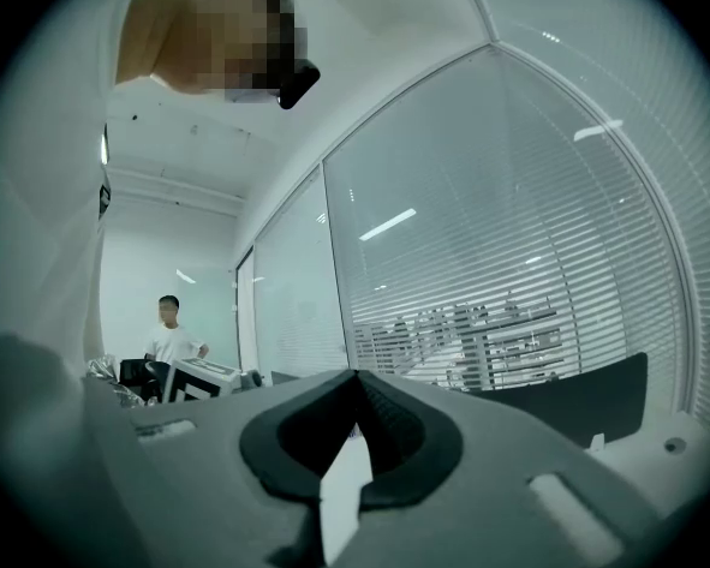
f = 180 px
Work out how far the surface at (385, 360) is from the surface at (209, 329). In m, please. 2.33 meters
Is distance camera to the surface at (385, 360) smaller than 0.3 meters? No
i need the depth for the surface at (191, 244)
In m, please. 1.95 meters
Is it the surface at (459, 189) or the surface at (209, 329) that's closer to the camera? The surface at (459, 189)
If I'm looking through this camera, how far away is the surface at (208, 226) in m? 2.14 meters
